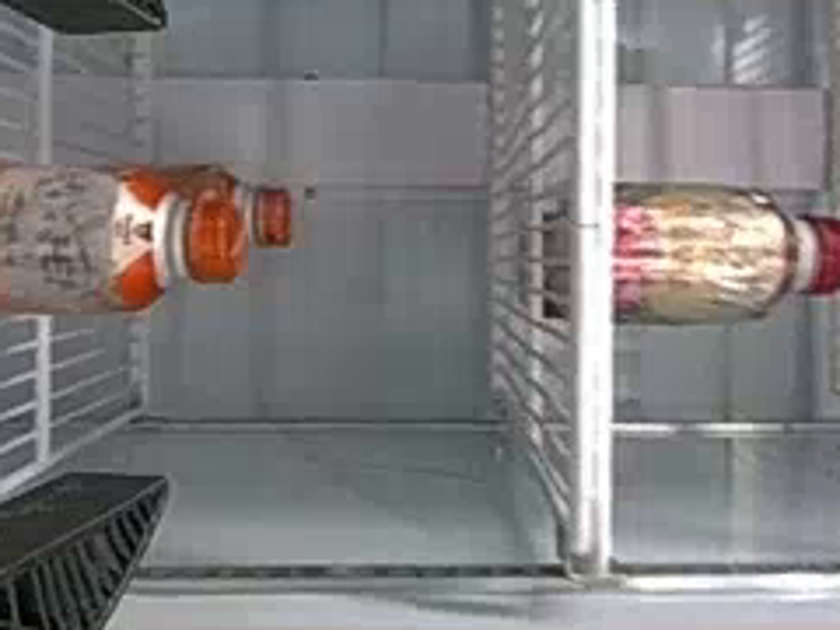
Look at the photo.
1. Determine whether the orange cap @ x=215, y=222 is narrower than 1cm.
No
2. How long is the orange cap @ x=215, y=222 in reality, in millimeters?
40mm
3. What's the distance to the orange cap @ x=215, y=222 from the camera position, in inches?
13.3in
